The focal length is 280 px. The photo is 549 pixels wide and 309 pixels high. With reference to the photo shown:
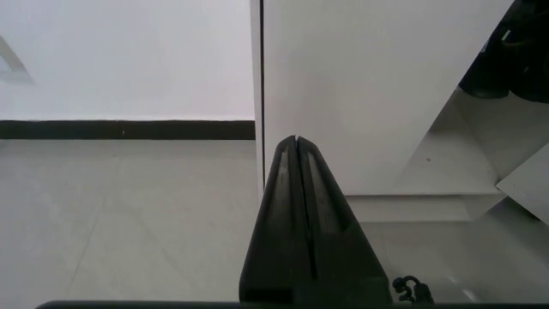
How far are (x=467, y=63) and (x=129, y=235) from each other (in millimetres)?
731

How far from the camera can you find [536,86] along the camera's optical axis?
420mm

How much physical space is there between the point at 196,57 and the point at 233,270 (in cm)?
49.1

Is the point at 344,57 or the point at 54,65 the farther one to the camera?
the point at 54,65

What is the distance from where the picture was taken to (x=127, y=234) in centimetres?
66.1

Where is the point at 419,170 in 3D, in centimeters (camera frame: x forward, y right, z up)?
(61.3, 33.0, -2.8)

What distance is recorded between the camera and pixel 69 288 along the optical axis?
0.590m

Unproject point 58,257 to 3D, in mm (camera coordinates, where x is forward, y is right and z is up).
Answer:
(627, -485, -229)

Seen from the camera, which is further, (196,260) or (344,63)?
(196,260)

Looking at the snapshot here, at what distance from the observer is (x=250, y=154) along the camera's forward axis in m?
0.791

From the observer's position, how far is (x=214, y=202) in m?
0.712

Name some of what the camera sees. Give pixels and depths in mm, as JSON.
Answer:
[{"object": "floor", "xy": [128, 223], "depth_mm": 676}]

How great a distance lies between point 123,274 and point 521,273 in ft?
3.008

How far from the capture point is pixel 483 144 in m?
0.638

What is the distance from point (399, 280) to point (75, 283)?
0.715 metres

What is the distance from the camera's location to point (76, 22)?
57.7 cm

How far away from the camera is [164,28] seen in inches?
23.09

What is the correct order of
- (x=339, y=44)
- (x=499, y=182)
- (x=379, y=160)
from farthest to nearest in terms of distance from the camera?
(x=499, y=182) → (x=379, y=160) → (x=339, y=44)
